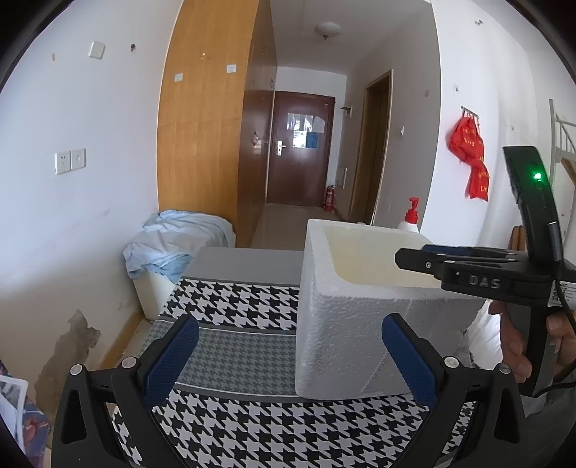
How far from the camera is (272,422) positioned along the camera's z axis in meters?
0.188

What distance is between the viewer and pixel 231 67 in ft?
3.193

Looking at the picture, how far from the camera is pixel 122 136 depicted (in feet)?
2.623

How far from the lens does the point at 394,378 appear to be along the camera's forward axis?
0.200 m

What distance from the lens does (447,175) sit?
118.7 cm

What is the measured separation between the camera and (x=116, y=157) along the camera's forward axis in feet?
2.630

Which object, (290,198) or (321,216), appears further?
(290,198)

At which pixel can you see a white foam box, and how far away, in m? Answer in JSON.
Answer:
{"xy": [364, 310], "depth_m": 0.148}

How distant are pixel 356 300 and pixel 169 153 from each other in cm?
149.9

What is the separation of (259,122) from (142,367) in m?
2.300

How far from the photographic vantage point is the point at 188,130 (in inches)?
45.03

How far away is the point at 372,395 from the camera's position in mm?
214

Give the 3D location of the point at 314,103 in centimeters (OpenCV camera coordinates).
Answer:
(42.7, -249.6, 313.5)

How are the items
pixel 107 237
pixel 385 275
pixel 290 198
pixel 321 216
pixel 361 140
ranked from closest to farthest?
1. pixel 385 275
2. pixel 107 237
3. pixel 361 140
4. pixel 321 216
5. pixel 290 198

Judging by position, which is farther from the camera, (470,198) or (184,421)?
(470,198)

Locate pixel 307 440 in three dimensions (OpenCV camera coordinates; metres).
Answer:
(0.019, 0.199, 0.170)

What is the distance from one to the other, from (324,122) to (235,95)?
270.9 centimetres

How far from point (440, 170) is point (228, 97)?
1443mm

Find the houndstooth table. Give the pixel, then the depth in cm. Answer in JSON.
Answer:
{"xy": [252, 432], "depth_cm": 17.4}
